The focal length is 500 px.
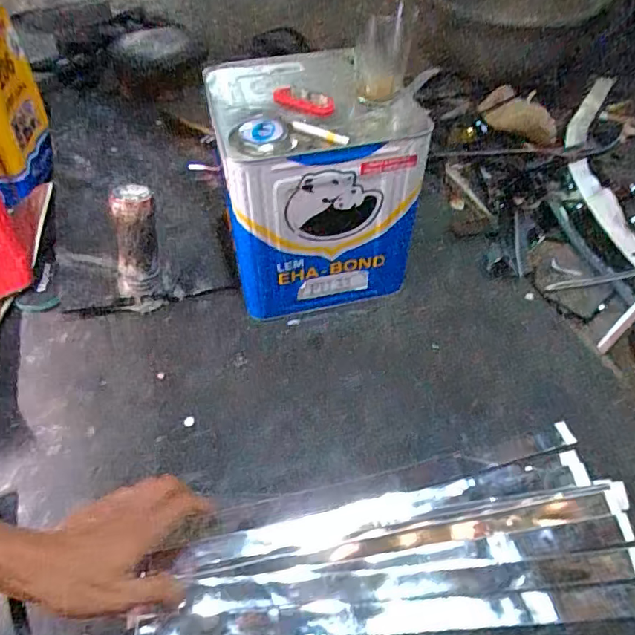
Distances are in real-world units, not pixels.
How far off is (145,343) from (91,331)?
79mm

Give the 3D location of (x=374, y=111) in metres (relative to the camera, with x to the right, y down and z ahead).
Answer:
(0.066, -0.238, 0.569)

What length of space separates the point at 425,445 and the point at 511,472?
0.097 m

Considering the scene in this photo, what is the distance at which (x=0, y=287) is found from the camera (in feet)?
2.196

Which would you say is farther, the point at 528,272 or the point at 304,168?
the point at 528,272

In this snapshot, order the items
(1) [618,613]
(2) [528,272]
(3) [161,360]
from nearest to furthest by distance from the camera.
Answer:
1. (1) [618,613]
2. (3) [161,360]
3. (2) [528,272]

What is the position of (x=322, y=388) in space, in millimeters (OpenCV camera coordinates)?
(6, 92, 640)

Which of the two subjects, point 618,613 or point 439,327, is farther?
point 439,327

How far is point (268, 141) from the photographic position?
52.9 centimetres

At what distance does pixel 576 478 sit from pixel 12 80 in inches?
41.34

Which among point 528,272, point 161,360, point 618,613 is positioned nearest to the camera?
point 618,613

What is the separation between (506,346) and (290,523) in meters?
0.365

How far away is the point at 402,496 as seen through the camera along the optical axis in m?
0.560

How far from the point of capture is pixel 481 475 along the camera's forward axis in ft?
1.847

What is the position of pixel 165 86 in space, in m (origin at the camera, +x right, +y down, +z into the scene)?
(-0.350, -0.533, 1.127)

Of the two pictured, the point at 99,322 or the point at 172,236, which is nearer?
the point at 99,322

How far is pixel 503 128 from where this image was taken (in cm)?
97.6

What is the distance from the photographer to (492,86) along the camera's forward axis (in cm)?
114.5

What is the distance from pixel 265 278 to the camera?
644mm

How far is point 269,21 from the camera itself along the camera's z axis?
1409 millimetres

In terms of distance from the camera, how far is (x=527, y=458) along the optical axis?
0.570m

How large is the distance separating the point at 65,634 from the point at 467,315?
1.944 feet

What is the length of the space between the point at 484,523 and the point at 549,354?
25.3 centimetres
